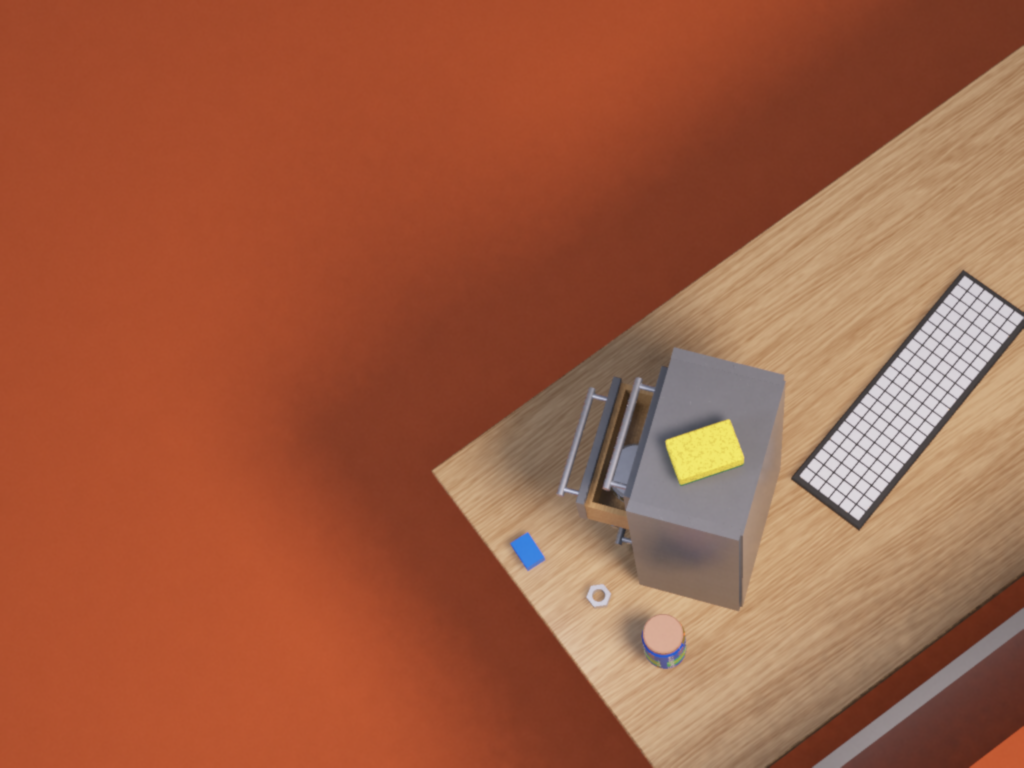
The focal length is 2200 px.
[request] What distance is the keyboard at (910, 400) from the camera at? I need it in m.
[reply] 3.38 metres
[request] How far does the block at (527, 551) lie from the point of view of this shot? I need it in m.
[reply] 3.35 metres
[request] Need depth of the nut at (594, 591) from the camera. I need it in m.
[reply] 3.33 metres
[request] So how far away from us is the jar at (664, 641) in this picture? I need it in m.
[reply] 3.20 metres
[request] For the point at (659, 649) and the point at (483, 45), whose distance to the camera is larger?
[reply] the point at (483, 45)
